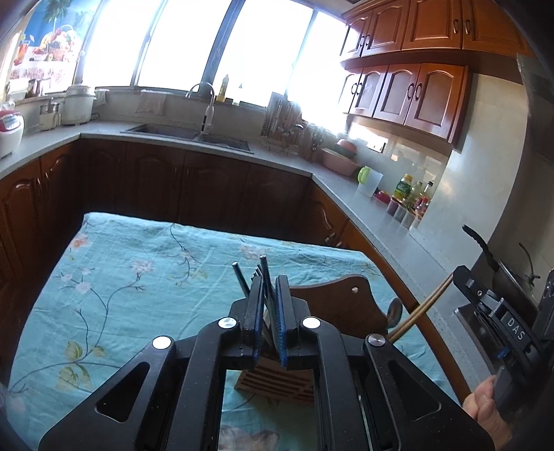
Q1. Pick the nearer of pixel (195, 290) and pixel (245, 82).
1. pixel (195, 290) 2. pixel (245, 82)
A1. 1. pixel (195, 290)

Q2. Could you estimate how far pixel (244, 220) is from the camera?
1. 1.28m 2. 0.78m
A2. 1. 1.28m

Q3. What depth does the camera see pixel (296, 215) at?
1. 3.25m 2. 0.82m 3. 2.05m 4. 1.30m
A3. 4. 1.30m

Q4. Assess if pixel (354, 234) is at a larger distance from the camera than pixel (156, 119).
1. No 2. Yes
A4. 1. No

